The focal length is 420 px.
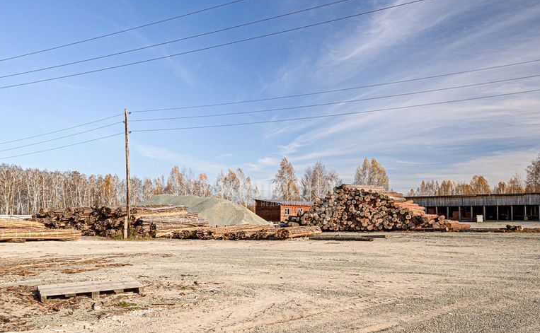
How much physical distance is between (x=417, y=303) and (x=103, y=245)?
18.3m

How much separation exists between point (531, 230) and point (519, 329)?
27334mm

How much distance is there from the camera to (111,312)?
23.2 feet

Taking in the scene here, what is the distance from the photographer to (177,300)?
8.00m

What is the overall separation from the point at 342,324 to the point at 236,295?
2.80 m

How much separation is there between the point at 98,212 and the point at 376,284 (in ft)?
85.2

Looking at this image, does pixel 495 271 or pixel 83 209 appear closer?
pixel 495 271

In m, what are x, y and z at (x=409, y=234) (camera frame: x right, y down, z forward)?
(9.44, 4.66, 27.94)

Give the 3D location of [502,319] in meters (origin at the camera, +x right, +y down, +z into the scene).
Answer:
(3.58, 2.36, 6.28)

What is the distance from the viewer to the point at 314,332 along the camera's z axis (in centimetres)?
578

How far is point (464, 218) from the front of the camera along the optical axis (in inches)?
2192

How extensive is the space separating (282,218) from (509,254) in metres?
36.0

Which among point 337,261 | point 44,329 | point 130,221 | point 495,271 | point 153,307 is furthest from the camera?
point 130,221

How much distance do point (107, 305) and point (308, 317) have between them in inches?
145

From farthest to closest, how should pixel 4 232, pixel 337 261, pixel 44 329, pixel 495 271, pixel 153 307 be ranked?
pixel 4 232 > pixel 337 261 > pixel 495 271 > pixel 153 307 > pixel 44 329

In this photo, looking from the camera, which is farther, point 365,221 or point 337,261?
point 365,221

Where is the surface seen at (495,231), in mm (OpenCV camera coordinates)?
(15611, 4564, 28443)

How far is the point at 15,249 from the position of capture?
791 inches

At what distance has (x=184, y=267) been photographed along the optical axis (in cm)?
1253

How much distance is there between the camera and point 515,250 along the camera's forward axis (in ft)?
54.6

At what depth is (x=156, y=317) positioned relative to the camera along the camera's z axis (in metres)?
6.77

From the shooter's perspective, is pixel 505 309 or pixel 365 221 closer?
pixel 505 309

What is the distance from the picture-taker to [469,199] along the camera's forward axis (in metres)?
55.4
